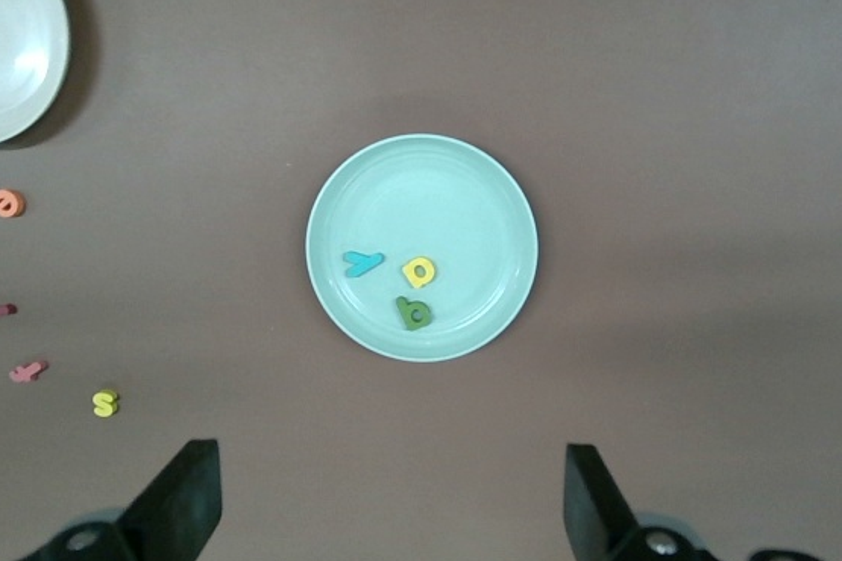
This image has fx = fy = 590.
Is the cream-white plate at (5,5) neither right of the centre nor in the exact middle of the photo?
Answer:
yes
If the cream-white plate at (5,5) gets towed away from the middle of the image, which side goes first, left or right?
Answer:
left
